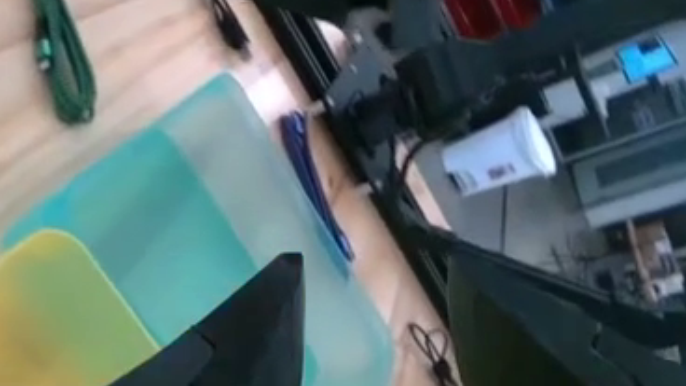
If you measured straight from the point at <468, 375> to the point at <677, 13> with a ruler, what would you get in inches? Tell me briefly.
Close to 21.1 inches.

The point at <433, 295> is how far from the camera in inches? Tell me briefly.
Depth: 29.6 inches.

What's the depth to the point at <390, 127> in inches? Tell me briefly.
26.0 inches, roughly.

